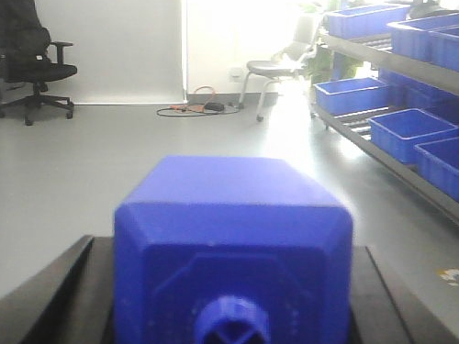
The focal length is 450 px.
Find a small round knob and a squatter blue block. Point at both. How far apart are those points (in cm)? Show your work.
Small round knob: at (231, 339), depth ~ 7.2 cm
Squatter blue block: at (231, 239), depth ~ 7.4 cm
Difference across the image ~ 1.6 cm
Depth difference = 7.4 - 7.2 = 0.2 cm
Distance = sqrt(difference across the image**2 + depth difference**2) = sqrt(1.6**2 + 0.2**2) = 1.6 cm
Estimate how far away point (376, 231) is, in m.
2.036
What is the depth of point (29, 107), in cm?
344.2
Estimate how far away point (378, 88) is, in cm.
297.9
